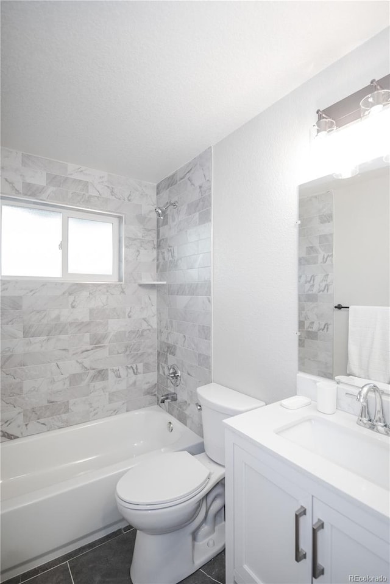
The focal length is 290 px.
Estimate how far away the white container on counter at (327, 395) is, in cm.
129.7
